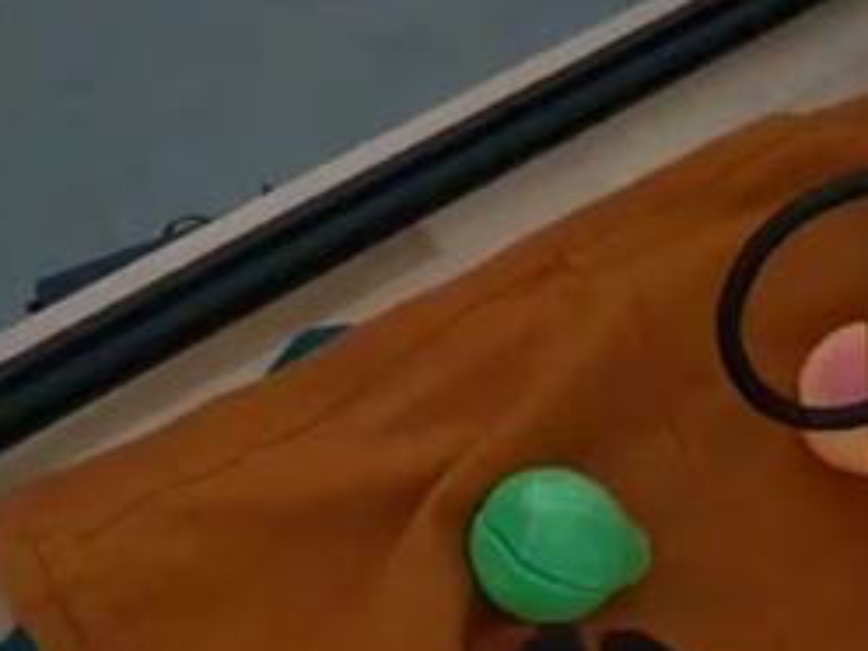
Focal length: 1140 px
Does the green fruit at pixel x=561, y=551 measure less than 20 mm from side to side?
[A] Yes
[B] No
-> B
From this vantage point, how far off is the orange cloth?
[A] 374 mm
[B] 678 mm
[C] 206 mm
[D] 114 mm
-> A
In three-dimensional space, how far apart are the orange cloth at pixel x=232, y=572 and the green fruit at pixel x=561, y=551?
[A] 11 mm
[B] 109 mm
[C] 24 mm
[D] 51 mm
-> B
